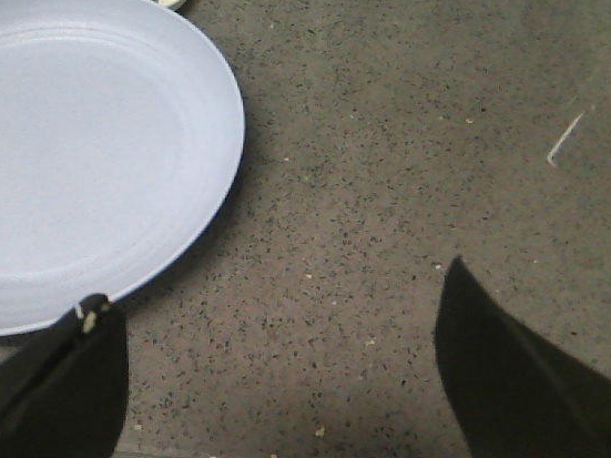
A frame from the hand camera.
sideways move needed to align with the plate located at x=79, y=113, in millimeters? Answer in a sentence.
With respect to the gripper tips, the lateral displacement of the plate located at x=79, y=113 is 118 millimeters to the left.
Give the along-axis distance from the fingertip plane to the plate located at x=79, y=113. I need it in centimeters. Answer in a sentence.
Moving straight along its axis, the tool tip reaches the level of the plate located at x=79, y=113 after 22 centimeters.
